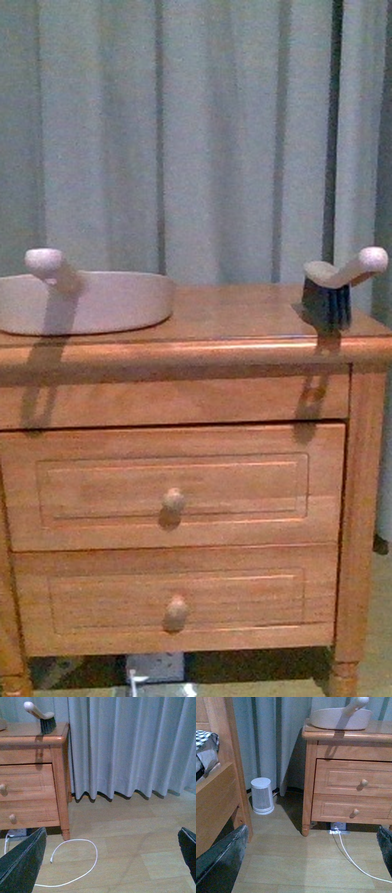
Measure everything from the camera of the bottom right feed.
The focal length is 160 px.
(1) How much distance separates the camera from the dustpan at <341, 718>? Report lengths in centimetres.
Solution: 55.9 cm.
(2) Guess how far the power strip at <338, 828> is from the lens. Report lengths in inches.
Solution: 33.6 in.
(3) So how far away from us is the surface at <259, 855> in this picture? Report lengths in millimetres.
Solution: 736 mm.
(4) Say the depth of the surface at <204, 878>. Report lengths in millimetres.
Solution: 63 mm.
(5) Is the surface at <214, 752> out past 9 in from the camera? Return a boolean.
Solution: True
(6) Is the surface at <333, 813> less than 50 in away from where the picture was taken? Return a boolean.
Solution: True
